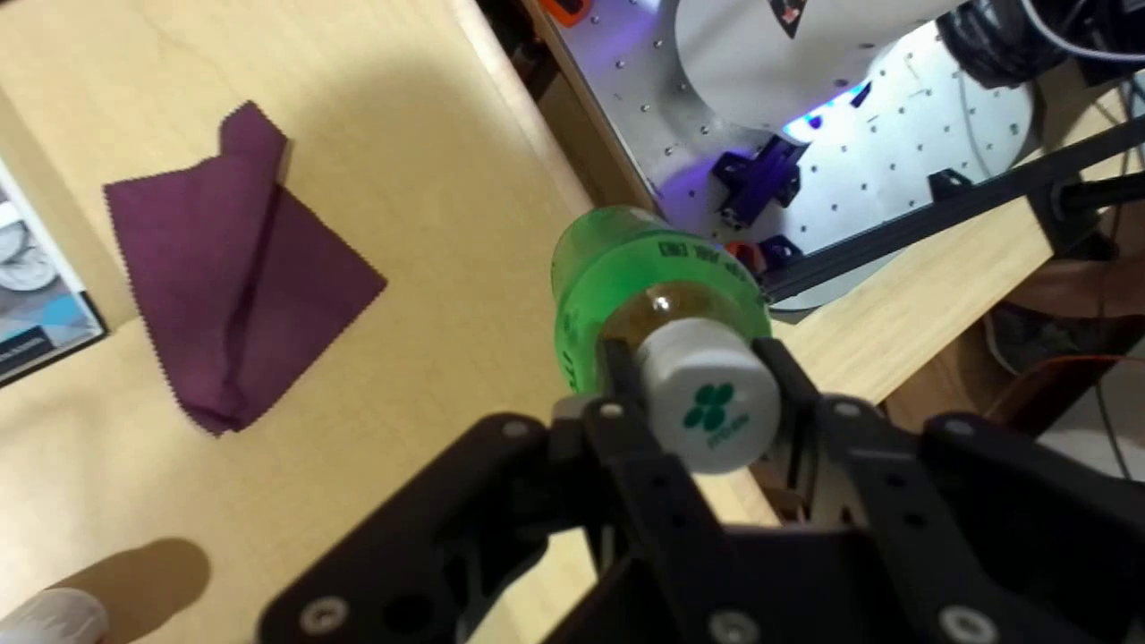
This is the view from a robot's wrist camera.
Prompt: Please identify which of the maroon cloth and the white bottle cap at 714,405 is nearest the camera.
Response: the white bottle cap

